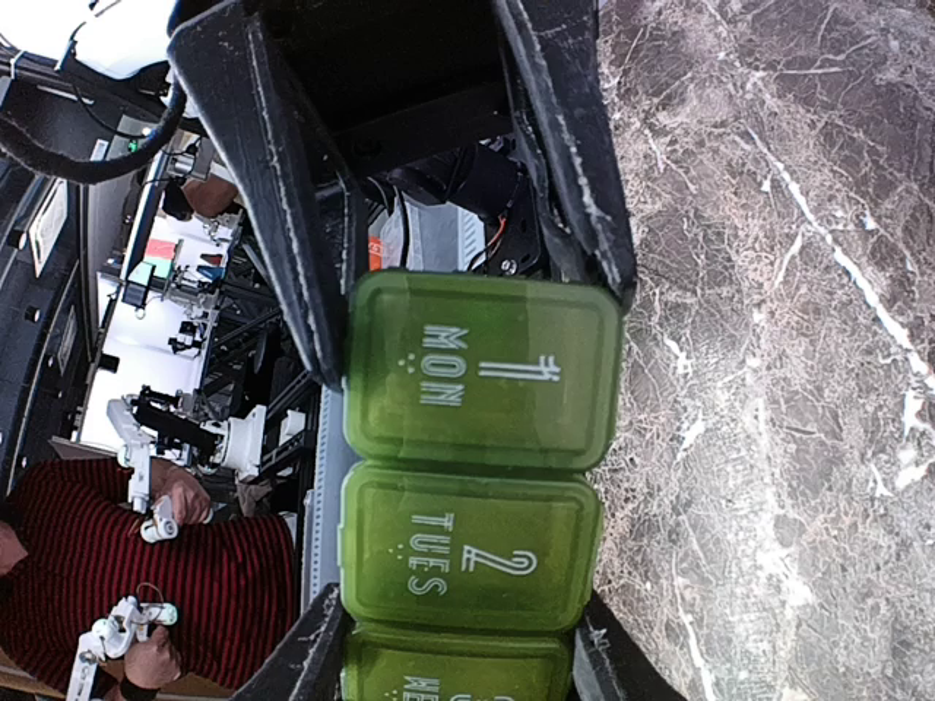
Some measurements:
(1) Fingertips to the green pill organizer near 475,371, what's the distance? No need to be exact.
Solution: The fingertips are 5 centimeters from the green pill organizer near 475,371.
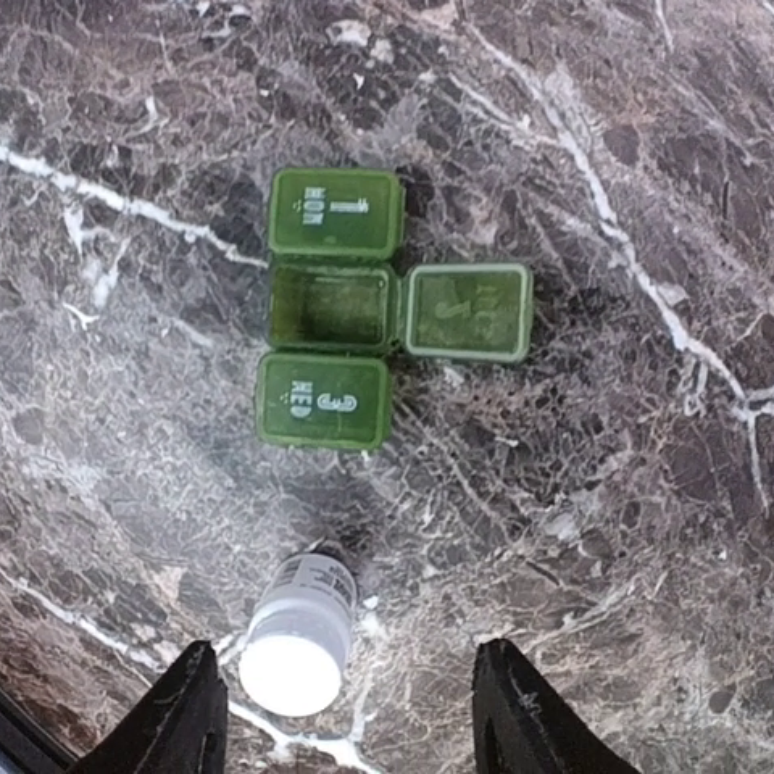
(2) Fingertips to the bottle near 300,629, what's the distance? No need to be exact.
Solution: The fingertips are 5 centimeters from the bottle near 300,629.
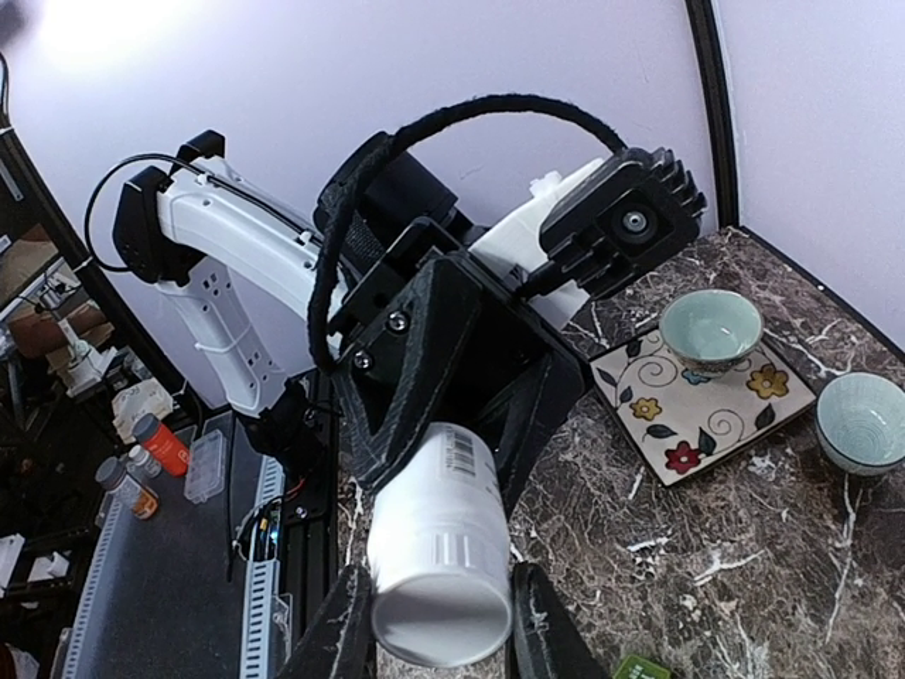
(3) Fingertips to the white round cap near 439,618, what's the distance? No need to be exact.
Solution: The fingertips are 1 centimeter from the white round cap near 439,618.
